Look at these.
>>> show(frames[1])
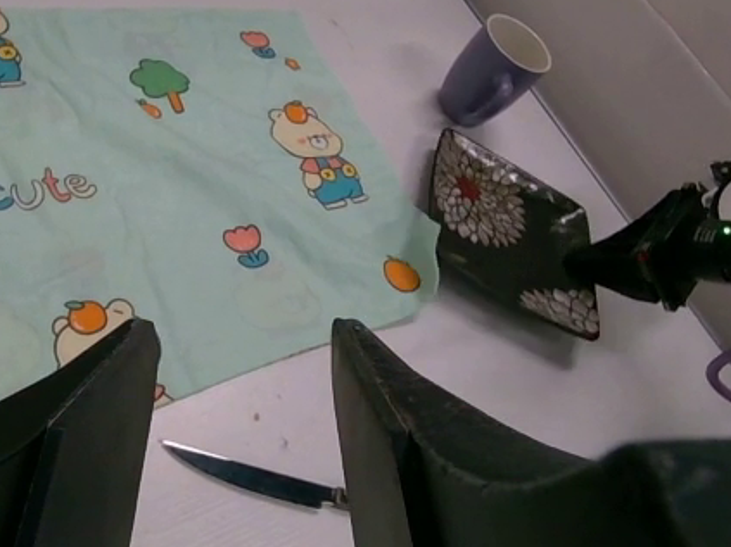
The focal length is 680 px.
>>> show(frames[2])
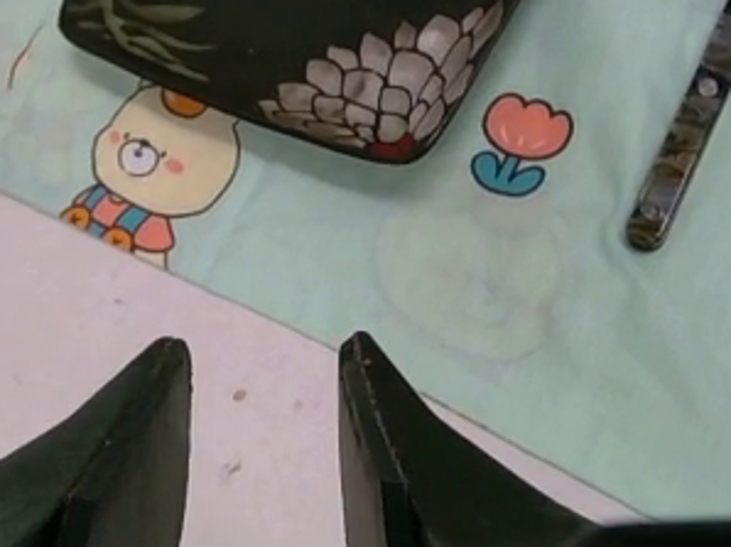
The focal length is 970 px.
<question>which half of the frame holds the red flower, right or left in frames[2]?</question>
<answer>Right</answer>
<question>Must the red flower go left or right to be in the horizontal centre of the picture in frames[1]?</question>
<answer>Right</answer>
